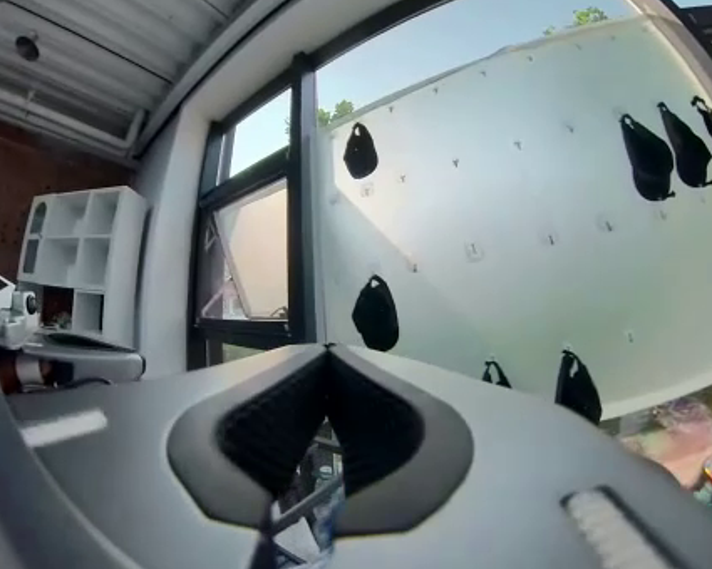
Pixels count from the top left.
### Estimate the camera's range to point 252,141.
Approximately 138.1 cm.

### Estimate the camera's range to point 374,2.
Approximately 77.3 cm.

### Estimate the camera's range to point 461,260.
Approximately 76.2 cm.

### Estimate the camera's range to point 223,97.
Approximately 130.0 cm.

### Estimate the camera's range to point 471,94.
Approximately 71.0 cm.

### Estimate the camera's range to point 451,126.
Approximately 75.8 cm.

